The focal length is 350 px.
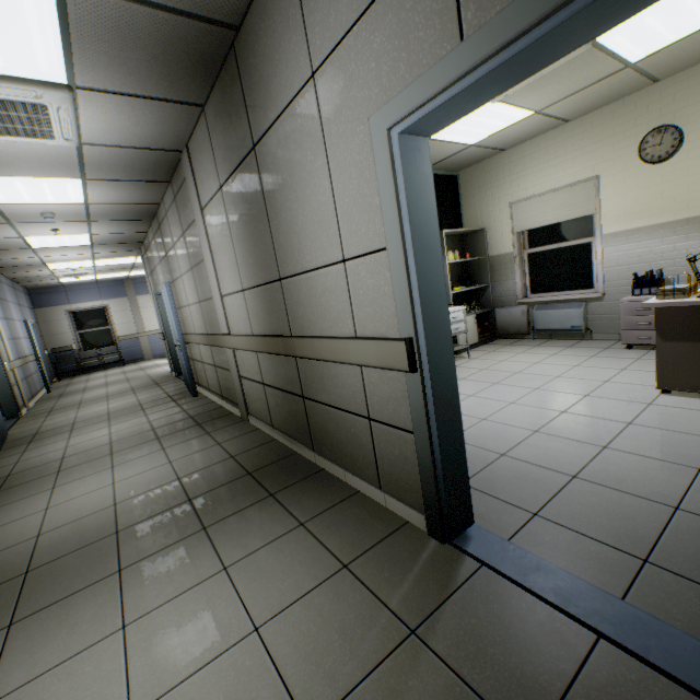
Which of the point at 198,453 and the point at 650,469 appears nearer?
the point at 650,469

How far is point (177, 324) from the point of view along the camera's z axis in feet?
19.7

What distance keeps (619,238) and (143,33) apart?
5.92 meters

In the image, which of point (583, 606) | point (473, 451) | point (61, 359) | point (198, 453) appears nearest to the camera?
point (583, 606)

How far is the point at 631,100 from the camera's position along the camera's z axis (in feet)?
15.0

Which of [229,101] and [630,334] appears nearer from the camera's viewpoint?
[229,101]

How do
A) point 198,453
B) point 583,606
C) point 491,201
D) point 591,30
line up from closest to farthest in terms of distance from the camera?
point 591,30 < point 583,606 < point 198,453 < point 491,201

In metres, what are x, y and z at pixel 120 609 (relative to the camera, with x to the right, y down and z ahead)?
(-1.20, 1.36, 1.84)

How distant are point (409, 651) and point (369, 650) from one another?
163 millimetres

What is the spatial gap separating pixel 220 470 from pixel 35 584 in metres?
1.35

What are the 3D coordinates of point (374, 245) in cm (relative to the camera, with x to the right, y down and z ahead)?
(13, -55, 184)

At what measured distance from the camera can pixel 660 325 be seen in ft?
10.3

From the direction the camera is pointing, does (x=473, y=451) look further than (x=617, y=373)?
No

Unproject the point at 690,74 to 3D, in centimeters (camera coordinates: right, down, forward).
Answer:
(402, -324, 412)

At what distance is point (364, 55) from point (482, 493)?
2506 millimetres

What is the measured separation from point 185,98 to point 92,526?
11.8ft

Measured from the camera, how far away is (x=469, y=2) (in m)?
1.18

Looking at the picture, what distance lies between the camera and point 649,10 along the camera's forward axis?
2.94 metres

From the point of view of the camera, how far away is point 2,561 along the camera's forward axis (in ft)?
7.96

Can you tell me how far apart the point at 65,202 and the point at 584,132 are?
24.6ft

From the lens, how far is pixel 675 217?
451 cm

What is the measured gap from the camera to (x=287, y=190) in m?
2.42

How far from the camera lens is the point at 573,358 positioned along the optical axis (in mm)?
4824
